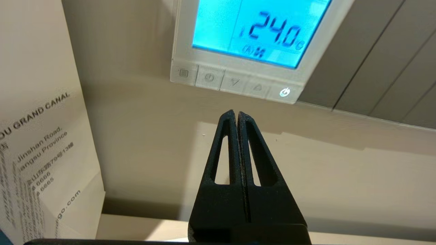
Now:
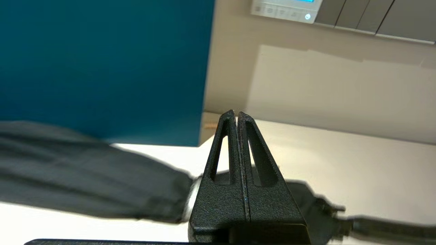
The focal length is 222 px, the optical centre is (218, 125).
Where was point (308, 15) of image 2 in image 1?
[285, 90]
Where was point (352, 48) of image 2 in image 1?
[351, 134]
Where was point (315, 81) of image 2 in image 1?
[289, 172]
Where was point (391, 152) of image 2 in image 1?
out of view
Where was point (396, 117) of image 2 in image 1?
[395, 208]
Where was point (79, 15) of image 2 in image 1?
out of view
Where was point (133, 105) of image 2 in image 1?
out of view
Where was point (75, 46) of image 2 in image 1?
out of view
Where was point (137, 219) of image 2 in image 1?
out of view
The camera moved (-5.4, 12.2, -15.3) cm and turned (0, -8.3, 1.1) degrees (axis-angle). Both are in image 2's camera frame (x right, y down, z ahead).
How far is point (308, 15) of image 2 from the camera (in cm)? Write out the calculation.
In image 1: (285, 90)
Lens distortion: small
With the camera's turn undone = (285, 90) rotated by (0, 8.3, -1.1) degrees = (321, 86)
Shift in y = 86 - 15 = 71 px
Pixels from centre = 86 - 125 = -39 px
Depth = (focal length · move down - pixels from centre · move ahead) / shift = (222 · 12.2 - (-39) · (-15.3)) / 71 = (2708.4 - 596.7) / 71 = 2111.7 / 71 = 29.7 cm
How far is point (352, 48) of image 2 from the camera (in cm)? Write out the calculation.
In image 1: (351, 134)
Lens distortion: small
With the camera's turn undone = (351, 134) rotated by (0, 8.3, -1.1) degrees = (399, 132)
Shift in y = 132 - 48 = 84 px
Pixels from centre = 132 - 125 = 7 px
Depth = (focal length · move down - pixels from centre · move ahead) / shift = (222 · 12.2 - 7 · (-15.3)) / 84 = (2708.4 - (-107.1)) / 84 = 2815.5 / 84 = 33.5 cm
